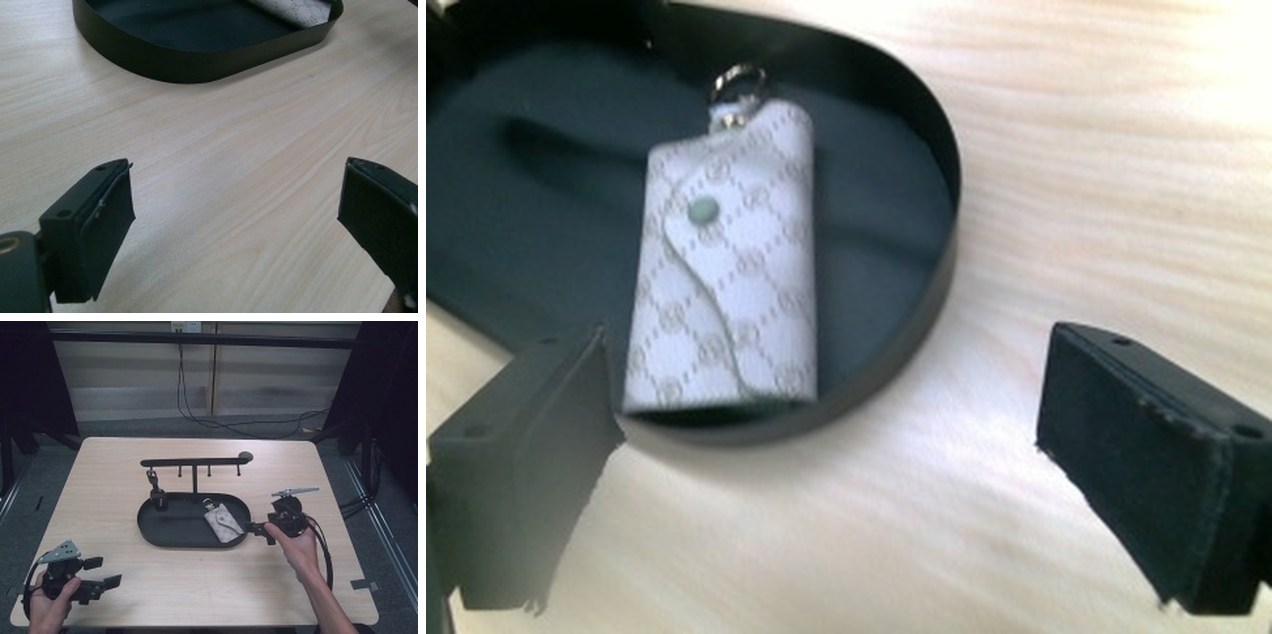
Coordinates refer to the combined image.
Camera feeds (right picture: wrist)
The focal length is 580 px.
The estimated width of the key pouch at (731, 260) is 59mm.
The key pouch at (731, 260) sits 178mm from the camera.
